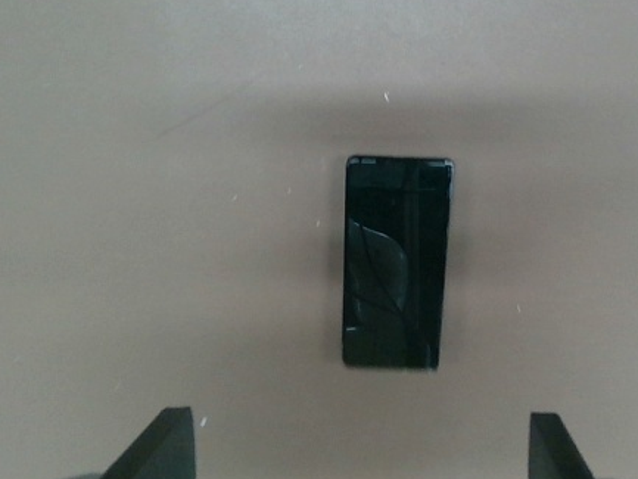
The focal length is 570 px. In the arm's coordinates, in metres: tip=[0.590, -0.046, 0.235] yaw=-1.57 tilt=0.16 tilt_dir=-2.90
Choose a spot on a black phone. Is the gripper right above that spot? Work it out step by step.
Black phone: at (395, 196)
Going straight down, the gripper lands at: (371, 215)
Gap right in the image ~ 0.016 m
Gap up in the image ~ 0.013 m
Image right, in the arm's axes = (cos(yaw), sin(yaw)) = (cos(-1.57), sin(-1.57)) = (0.001, -1.000)
Image up, in the arm's axes = (-sin(yaw), cos(yaw)) = (1.000, 0.001)
Move = gap right * image right + gap up * image up = 0.016 * (0.001, -1.000) + 0.013 * (1.000, 0.001) = (0.013, -0.016) m
New position = tip + move = (0.590, -0.046) + (0.013, -0.016) = (0.603, -0.062) m
Length of the move = sqrt(0.013**2 + (-0.016)**2) = 0.021 m
Lined up (within 0.02 m)? 0.021 >= 0.02, so no
